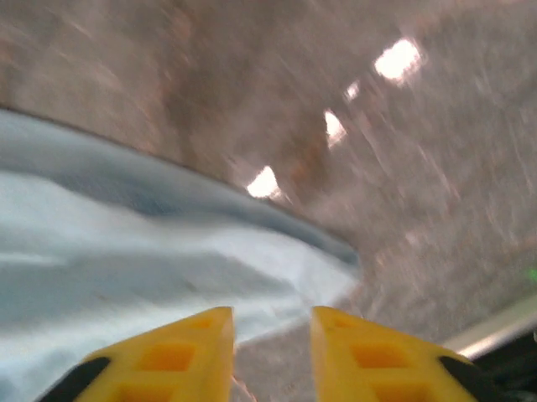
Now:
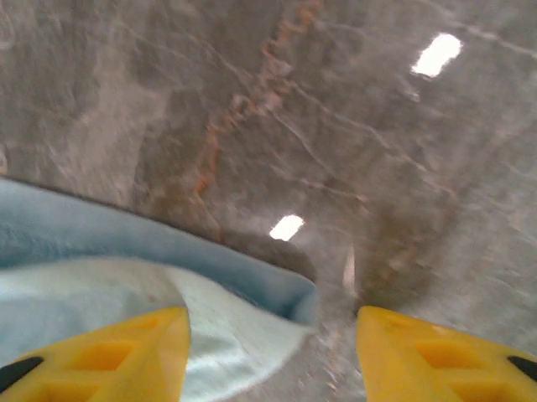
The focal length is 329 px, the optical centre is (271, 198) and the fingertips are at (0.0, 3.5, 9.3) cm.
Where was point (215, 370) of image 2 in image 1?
[268, 315]
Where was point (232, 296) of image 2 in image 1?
[309, 250]
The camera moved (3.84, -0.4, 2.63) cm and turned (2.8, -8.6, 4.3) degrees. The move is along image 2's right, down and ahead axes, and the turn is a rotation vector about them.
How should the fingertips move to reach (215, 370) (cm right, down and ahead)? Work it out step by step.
Same point in image 1: (268, 315)
Lens distortion: small
With the camera's turn undone = (268, 315) rotated by (-2.8, 8.6, -4.3) degrees = (328, 333)
Shift in x = 328 - 215 = 113 px
Pixels from centre = 328 - 271 = 57 px
Depth = (focal length · move right - pixels from centre · move ahead) / shift = (329 · 3.84 - 57 · 2.63) / 113 = (1263.36 - 149.91) / 113 = 1113.45 / 113 = 9.9 cm
Right of the camera = (x - centre x) · depth / focal length = (215 - 271) · 9.9 / 329 = -1.7 cm
Down from the camera = (y - centre y) · depth / focal length = (370 - 198) · 9.9 / 329 = 5.2 cm
From the fingertips = (right, down, depth) - fingertips = (-1.7, 5.2, 9.9) - (0.0, 3.5, 9.3) = (-1.7, 1.7, 0.6) cm
Would the fingertips close on that exact spot? maybe
